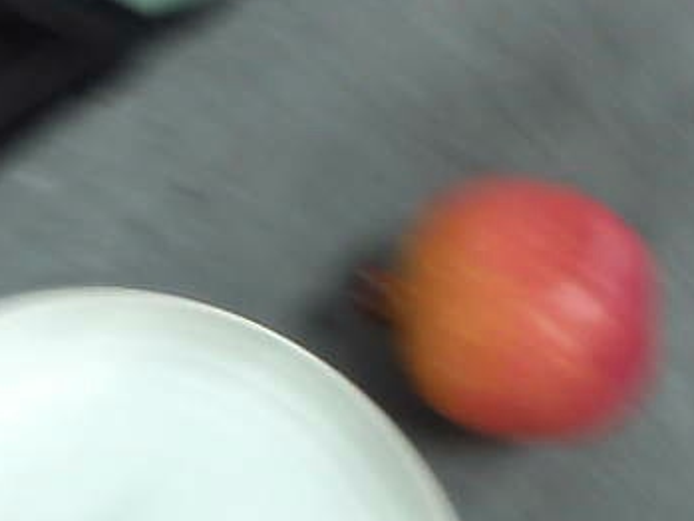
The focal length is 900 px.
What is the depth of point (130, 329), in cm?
29.3
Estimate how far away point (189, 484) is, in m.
0.29
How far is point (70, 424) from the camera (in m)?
0.29
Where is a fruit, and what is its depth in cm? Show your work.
Location: (521, 287)
Edges: (384, 308), (657, 308)
Apparent size = 657 - 384 = 273 px
Actual size: about 8.0 cm
Depth = focal length * actual size / apparent size = 900 * 8.0 / 273 = 26.4 cm
